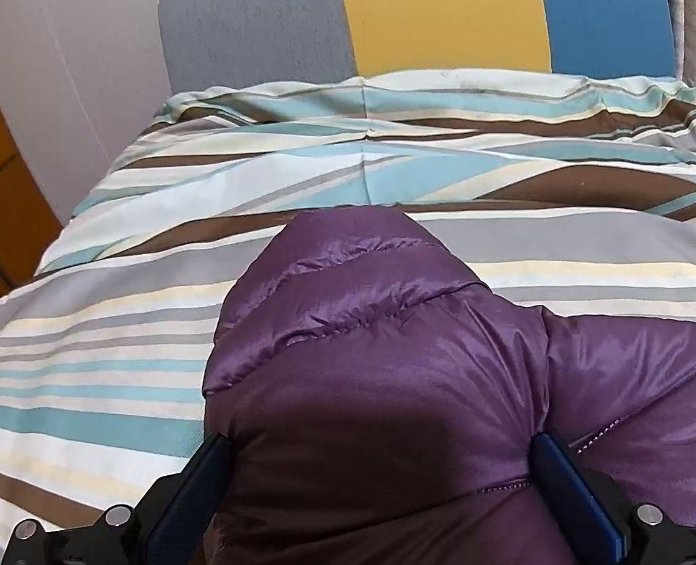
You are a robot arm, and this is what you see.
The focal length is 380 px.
Q: What's the z-distance of the striped bedspread at (77,367) from the camera? In metres, please. Number only.
A: 0.195
